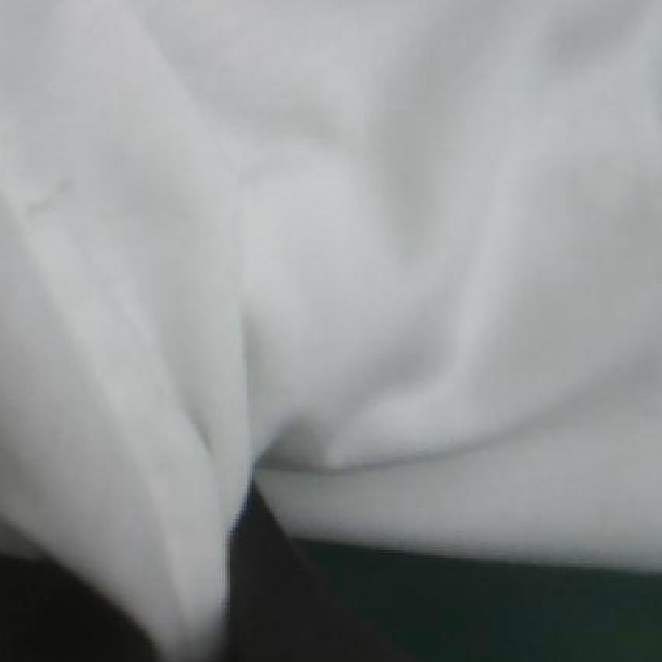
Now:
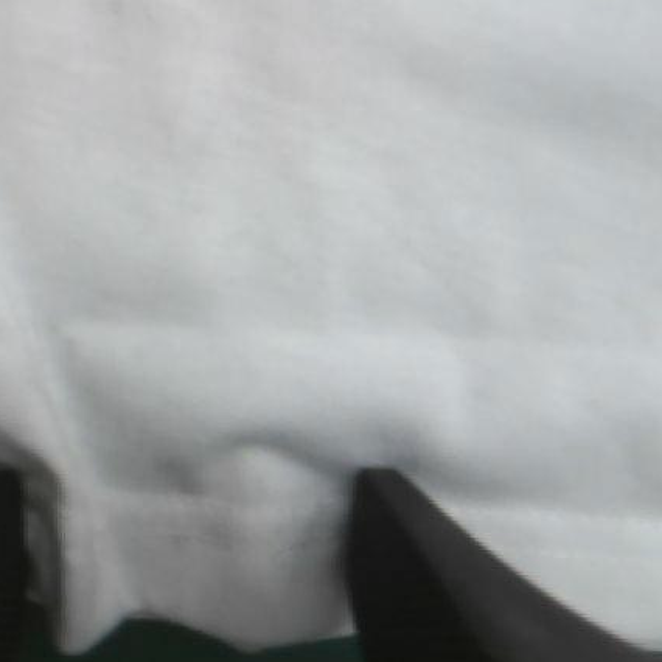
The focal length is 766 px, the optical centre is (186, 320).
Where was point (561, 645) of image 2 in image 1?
on the gripper
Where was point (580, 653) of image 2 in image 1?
on the gripper
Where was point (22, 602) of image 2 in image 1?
on the gripper
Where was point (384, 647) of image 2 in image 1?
on the gripper
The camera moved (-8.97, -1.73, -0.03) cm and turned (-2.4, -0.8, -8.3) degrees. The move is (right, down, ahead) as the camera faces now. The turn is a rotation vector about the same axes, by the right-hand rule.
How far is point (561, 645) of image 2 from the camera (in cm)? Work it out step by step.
Match in image 1: it moves with the camera, so can't triangulate
Depth ≈ 7.2 cm
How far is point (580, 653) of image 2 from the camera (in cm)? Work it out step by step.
Match in image 1: it moves with the camera, so can't triangulate
Depth ≈ 7.0 cm
